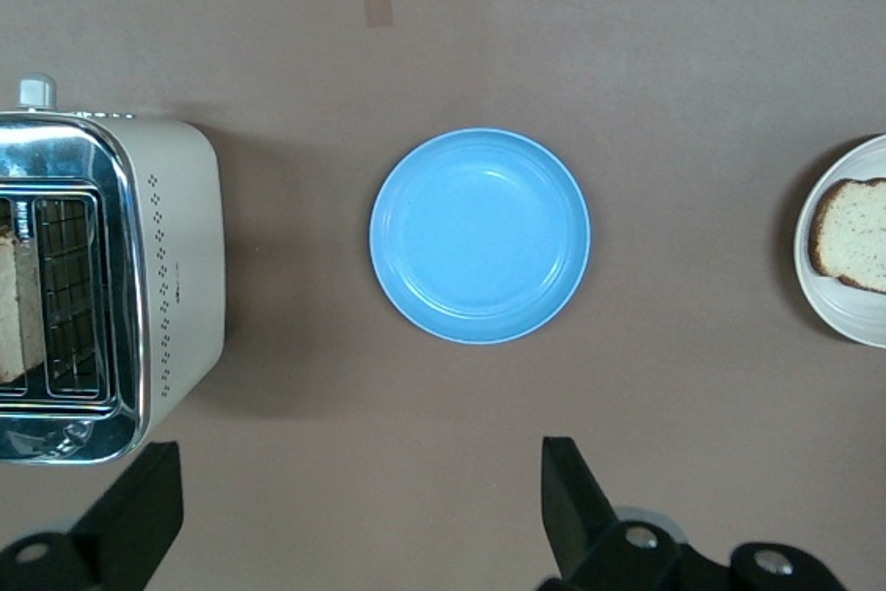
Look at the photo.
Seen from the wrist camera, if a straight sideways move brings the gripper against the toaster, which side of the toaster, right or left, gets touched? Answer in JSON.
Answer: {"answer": "right"}
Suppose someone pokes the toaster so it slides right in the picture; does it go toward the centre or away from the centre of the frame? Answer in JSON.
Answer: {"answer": "toward the centre"}
